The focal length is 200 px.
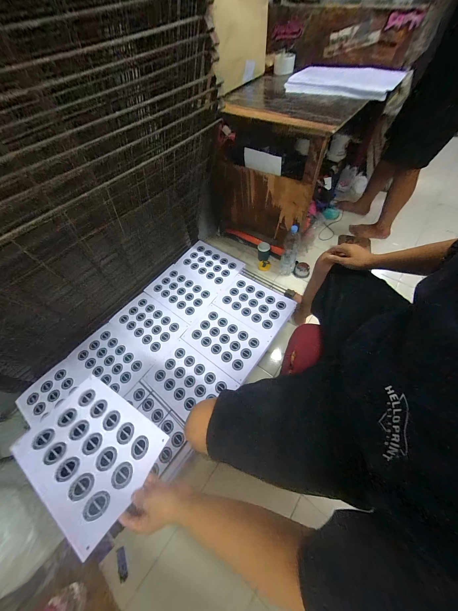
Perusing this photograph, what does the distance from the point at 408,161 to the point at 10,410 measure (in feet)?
8.275

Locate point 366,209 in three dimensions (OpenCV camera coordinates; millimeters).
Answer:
(972, -678, 1444)

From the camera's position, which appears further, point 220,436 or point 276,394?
point 276,394

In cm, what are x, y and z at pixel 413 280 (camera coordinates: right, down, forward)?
(45.0, -6.0, 49.8)

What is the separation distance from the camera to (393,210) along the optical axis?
1323 millimetres

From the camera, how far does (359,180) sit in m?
1.621

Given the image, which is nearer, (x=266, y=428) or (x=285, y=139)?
(x=266, y=428)

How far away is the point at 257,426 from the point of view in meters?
0.430

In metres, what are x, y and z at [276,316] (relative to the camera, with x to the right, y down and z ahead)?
(0.208, 0.050, 0.892)

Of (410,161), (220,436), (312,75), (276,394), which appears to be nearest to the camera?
(220,436)

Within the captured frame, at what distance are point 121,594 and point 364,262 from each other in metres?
1.245

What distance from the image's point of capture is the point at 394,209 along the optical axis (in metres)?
1.319

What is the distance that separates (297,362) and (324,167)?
1113mm

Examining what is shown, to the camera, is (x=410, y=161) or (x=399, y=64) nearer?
(x=399, y=64)

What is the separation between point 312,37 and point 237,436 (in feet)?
4.561

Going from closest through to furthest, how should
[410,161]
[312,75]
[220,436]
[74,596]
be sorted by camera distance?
1. [220,436]
2. [74,596]
3. [312,75]
4. [410,161]

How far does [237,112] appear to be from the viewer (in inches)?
26.99

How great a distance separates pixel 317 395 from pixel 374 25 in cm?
123.6

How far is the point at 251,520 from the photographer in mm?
311

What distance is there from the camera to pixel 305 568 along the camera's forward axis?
248mm

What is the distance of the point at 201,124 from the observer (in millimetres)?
564

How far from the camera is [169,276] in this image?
3.493ft

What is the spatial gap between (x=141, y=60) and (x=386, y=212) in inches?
61.99
